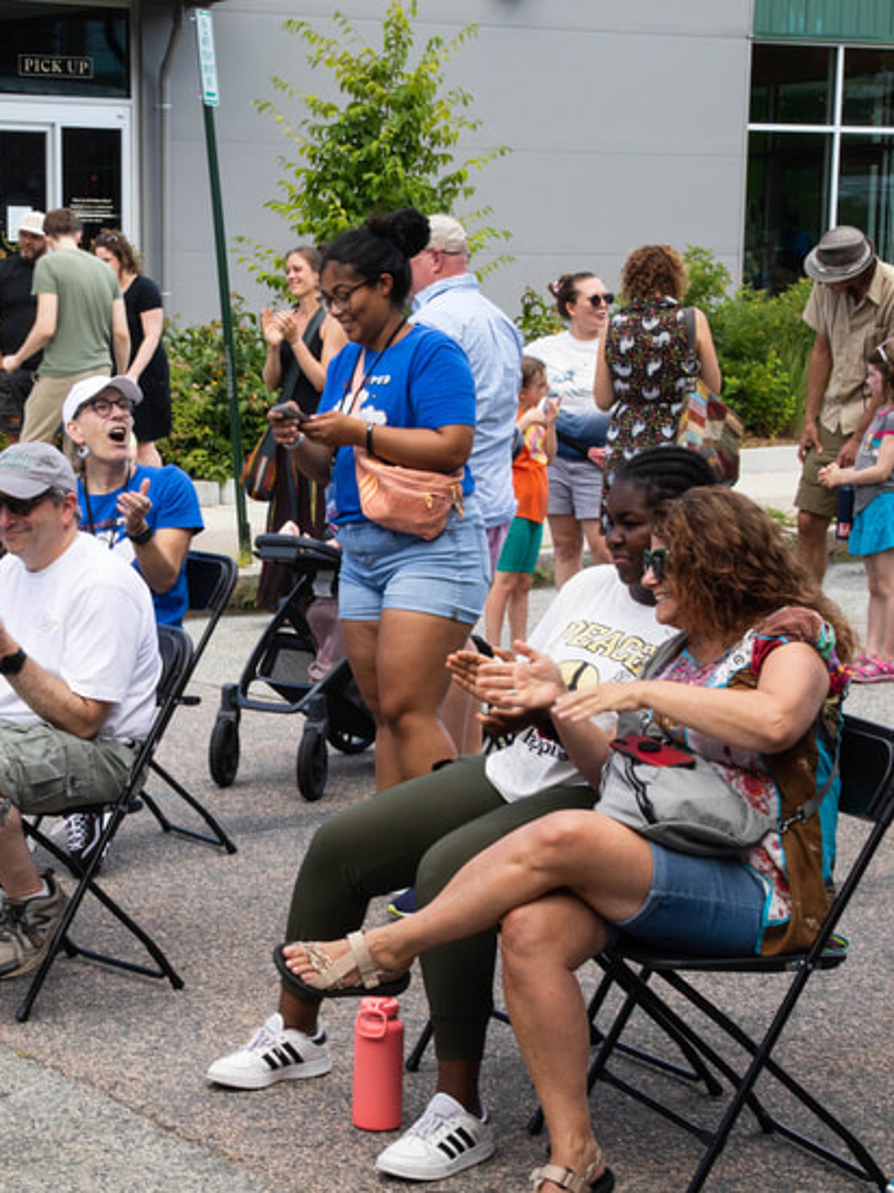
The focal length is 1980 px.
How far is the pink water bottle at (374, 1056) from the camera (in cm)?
410.2
